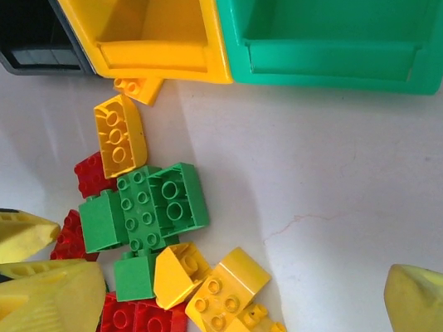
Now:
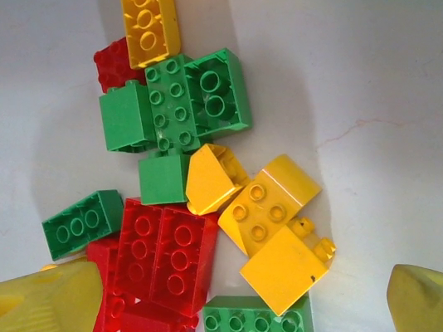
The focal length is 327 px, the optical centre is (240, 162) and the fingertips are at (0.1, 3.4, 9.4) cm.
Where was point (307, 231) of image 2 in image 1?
[256, 320]
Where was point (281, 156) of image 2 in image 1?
[236, 249]
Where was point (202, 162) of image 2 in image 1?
[165, 262]
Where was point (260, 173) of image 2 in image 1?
[218, 266]
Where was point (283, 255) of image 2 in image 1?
out of view
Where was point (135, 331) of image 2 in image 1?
out of view
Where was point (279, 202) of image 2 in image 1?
[233, 294]
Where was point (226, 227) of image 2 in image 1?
[192, 317]
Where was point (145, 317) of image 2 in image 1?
out of view
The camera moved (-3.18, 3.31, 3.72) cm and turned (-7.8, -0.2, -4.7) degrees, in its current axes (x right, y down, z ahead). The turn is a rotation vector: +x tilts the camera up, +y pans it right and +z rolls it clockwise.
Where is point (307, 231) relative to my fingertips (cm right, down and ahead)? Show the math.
In image 1: (256, 320)
Lens distortion: small
Without the rotation = (256, 320) rotated by (7.8, 0.2, 4.7) degrees = (246, 269)
Disparity in x = 246 - 307 = -61 px
Pixels from centre = 246 - 240 = 6 px
Depth = (focal length * move right - pixels from centre * move ahead) / disparity = (327 * (-3.18) - 6 * 3.72) / (-61) = (-1039.86 - 22.32) / (-61) = -1062.18 / (-61) = 17.4 cm
Right of the camera = (x - centre x) * depth / focal length = (307 - 240) * 17.4 / 327 = 3.6 cm
Down from the camera = (y - centre y) * depth / focal length = (231 - 162) * 17.4 / 327 = 3.7 cm
From the fingertips = (right, down, depth) - fingertips = (3.6, 3.7, 17.4) - (0.1, 3.4, 9.4) = (3.5, 0.3, 8.0) cm
Would closing now pinch that exact spot? no
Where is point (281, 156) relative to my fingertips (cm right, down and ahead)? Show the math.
In image 1: (236, 249)
Lens distortion: small
Without the rotation = (236, 249) rotated by (7.8, 0.2, 4.7) degrees = (232, 202)
Disparity in x = 232 - 281 = -49 px
Pixels from centre = 232 - 240 = -8 px
Depth = (focal length * move right - pixels from centre * move ahead) / disparity = (327 * (-3.18) - (-8) * 3.72) / (-49) = (-1039.86 - (-29.76)) / (-49) = -1010.1 / (-49) = 20.6 cm
Right of the camera = (x - centre x) * depth / focal length = (281 - 240) * 20.6 / 327 = 2.6 cm
Down from the camera = (y - centre y) * depth / focal length = (156 - 162) * 20.6 / 327 = -0.4 cm
From the fingertips = (right, down, depth) - fingertips = (2.6, -0.4, 20.6) - (0.1, 3.4, 9.4) = (2.5, -3.8, 11.2) cm
Would closing now pinch that exact spot? no
